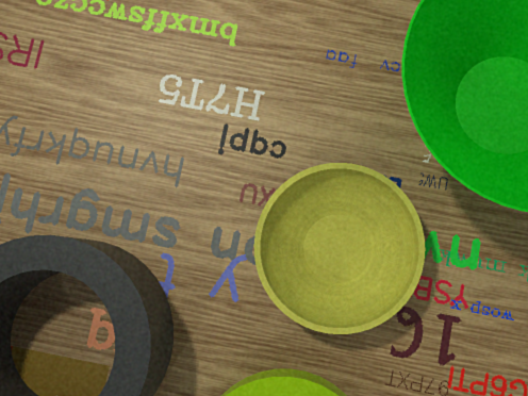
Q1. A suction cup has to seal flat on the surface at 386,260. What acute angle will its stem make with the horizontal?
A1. Approximately 55°.

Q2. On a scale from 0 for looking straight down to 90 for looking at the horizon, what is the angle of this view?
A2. Approximately 8°.

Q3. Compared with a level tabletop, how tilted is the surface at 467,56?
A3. Approximately 57°.

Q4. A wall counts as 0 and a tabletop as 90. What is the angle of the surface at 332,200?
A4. Approximately 56°.

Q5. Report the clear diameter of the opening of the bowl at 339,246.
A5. Approximately 8cm.

